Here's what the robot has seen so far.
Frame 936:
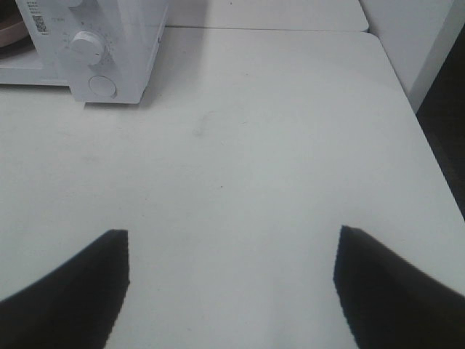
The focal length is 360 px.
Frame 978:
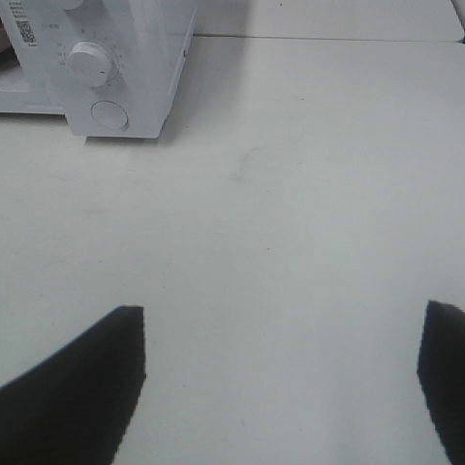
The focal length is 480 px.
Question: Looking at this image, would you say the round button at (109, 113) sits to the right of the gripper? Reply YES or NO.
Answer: NO

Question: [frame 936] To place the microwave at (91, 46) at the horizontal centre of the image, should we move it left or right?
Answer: right

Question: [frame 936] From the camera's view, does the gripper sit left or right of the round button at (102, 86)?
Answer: right

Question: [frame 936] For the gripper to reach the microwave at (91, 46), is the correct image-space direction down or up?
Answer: up

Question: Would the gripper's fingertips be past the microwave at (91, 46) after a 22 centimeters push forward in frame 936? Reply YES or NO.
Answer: NO

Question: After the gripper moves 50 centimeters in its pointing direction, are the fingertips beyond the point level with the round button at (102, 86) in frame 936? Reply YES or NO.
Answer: YES

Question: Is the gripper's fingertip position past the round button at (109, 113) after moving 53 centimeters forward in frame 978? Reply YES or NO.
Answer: YES

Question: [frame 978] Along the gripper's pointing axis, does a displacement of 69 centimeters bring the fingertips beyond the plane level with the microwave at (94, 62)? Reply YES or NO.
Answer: YES

